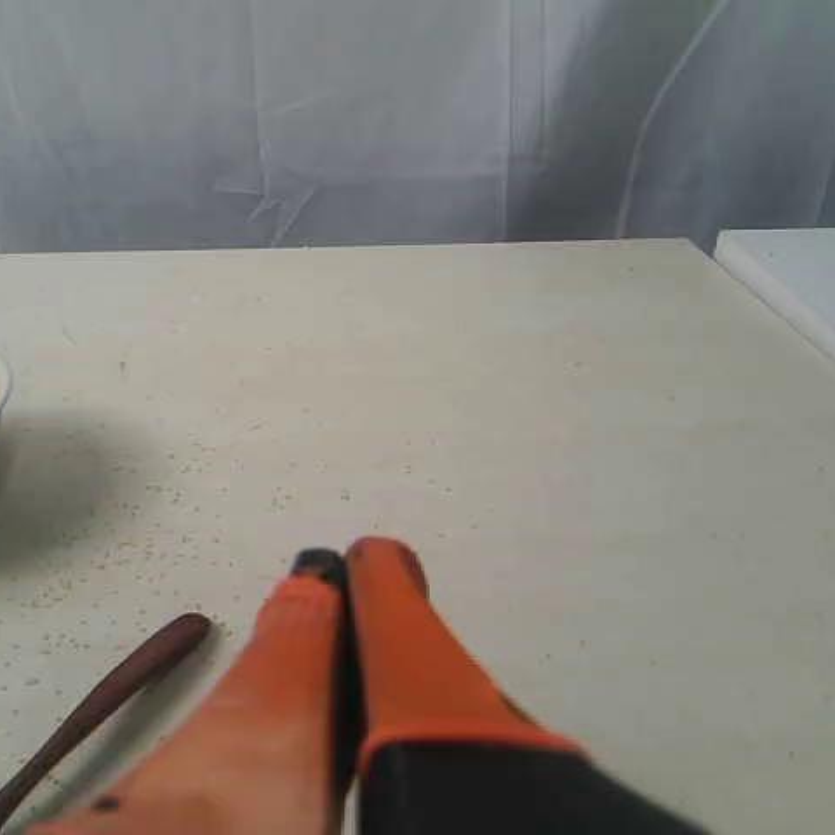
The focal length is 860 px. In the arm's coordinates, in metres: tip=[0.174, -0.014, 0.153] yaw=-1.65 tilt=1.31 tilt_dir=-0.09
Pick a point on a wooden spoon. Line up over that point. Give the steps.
Wooden spoon: pixel (93, 714)
Where the gripper would land: below the picture
Gap right in the picture ≈ -0.075 m
Gap up in the picture ≈ 0.099 m
Picture right, in the arm's axes = (cos(yaw), sin(yaw)) = (cos(-1.65), sin(-1.65)) = (-0.079, -0.997)
Picture up, in the arm's axes = (-sin(yaw), cos(yaw)) = (0.997, -0.079)
Move = gap right * picture right + gap up * picture up = -0.075 * (-0.079, -0.997) + 0.099 * (0.997, -0.079) = (0.105, 0.067) m
Target = tip + move = (0.174, -0.014) + (0.105, 0.067) = (0.279, 0.053) m
Distance to move = sqrt(0.105^2 + 0.067^2) = 0.125 m
Lined up before the move (within 0.02 m)? 0.125 >= 0.02, so no
